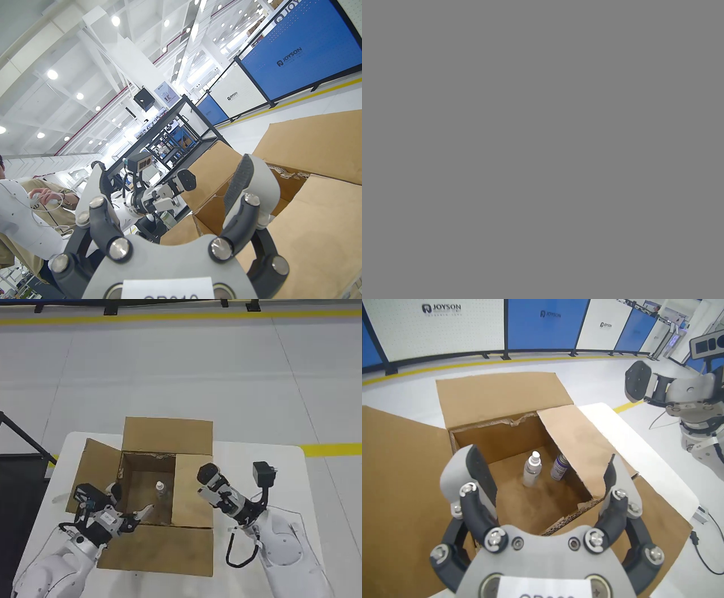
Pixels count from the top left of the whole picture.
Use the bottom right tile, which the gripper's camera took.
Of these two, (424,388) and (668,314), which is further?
(668,314)

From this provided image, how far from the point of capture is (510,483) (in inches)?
14.32

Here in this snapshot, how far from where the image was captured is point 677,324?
3.174 m

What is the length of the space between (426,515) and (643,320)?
4653mm

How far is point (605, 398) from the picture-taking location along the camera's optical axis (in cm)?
189.8

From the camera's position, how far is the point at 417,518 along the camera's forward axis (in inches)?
5.04

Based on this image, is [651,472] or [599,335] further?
[599,335]

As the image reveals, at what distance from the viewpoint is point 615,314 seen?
95.41 inches

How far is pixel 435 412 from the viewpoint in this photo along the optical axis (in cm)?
121.9

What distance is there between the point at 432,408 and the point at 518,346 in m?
1.582

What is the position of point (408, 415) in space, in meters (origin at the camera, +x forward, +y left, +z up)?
(1.140, 1.236, 0.295)

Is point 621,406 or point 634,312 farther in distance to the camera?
point 634,312

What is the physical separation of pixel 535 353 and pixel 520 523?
2.649 m

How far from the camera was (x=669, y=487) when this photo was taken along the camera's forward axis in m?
0.464

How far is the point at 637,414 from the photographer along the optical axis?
72.56 inches

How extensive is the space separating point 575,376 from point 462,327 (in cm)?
163.5

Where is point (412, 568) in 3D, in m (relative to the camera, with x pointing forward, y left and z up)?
(0.101, 0.113, -0.101)
